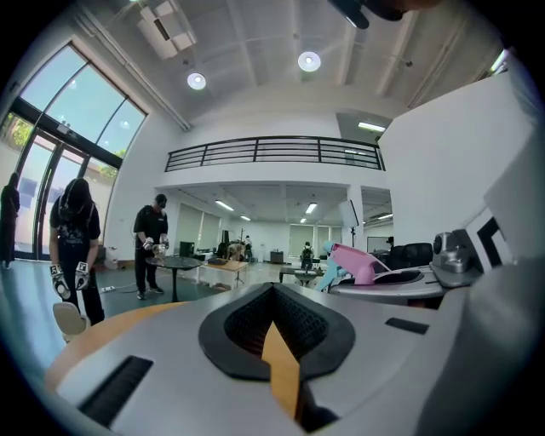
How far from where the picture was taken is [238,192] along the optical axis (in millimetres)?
2942

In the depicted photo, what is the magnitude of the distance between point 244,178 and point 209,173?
72.4 cm

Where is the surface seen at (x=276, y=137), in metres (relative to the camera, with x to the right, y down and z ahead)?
(0.069, -1.560, 2.161)

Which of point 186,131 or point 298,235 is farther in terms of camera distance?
point 298,235

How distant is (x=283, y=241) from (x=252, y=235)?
1417 millimetres

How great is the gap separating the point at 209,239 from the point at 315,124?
4.898 m

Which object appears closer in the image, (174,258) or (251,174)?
(174,258)

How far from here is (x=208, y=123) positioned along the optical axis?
261.6 centimetres

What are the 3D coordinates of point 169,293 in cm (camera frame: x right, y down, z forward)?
(-145.6, 102.6, 137.2)

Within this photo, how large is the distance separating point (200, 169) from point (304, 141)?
6.676 ft

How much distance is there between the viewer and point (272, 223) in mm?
5782

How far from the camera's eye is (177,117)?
2286 millimetres

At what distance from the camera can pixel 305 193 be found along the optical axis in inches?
107.10

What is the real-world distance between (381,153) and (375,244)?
2065mm

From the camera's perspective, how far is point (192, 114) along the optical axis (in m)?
2.599

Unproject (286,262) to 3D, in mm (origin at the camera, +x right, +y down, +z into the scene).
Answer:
(611, 1856, 5472)

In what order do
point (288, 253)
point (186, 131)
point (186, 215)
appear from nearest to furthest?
point (186, 131) → point (186, 215) → point (288, 253)

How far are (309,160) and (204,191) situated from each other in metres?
2.569

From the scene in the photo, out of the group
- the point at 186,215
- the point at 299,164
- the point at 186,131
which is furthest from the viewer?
the point at 186,215

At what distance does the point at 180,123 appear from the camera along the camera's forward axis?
8.082 ft

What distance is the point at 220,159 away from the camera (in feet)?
7.583

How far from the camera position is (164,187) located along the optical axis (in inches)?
93.19

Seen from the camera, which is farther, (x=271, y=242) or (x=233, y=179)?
(x=271, y=242)
